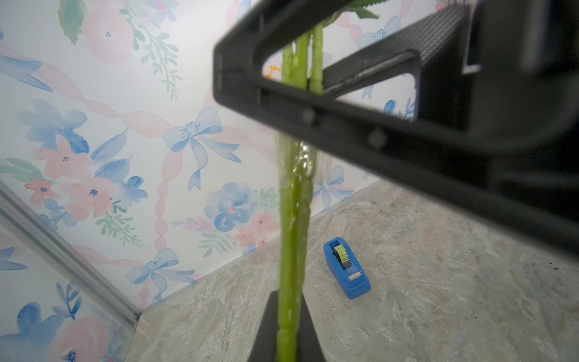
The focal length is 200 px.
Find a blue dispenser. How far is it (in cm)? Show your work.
Position in the image: (346, 271)
Edges: (333, 275), (358, 261)
Span in the image = sqrt((358 - 333)^2 + (275 - 261)^2) = 29 px
True span: about 6.0 cm
Depth = focal length * true span / span in the image = 200 * 6.0 / 29 = 41.4 cm
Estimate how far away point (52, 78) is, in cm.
39.3
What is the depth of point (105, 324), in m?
0.52
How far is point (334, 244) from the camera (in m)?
0.48
